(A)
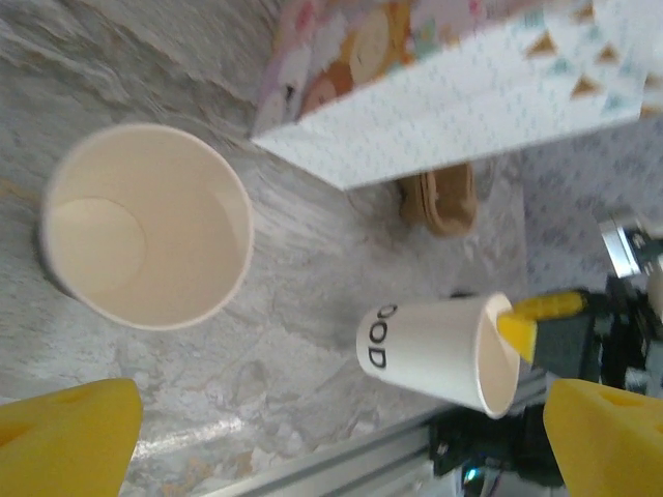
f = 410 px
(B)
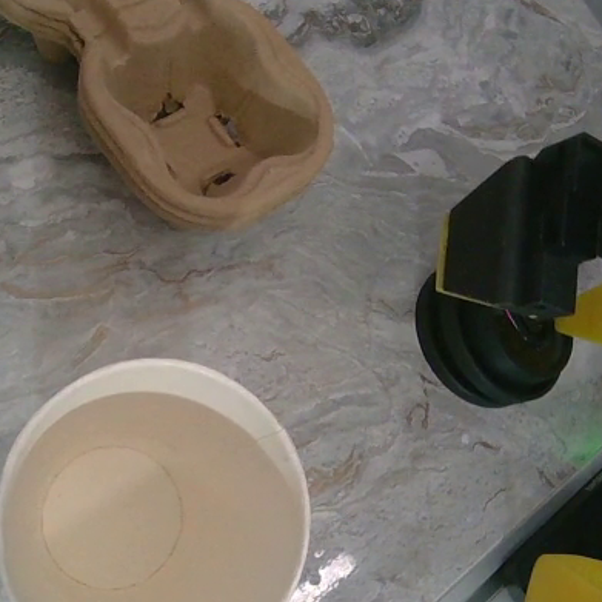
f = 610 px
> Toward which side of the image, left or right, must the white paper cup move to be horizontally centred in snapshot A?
left
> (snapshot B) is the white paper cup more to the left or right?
left
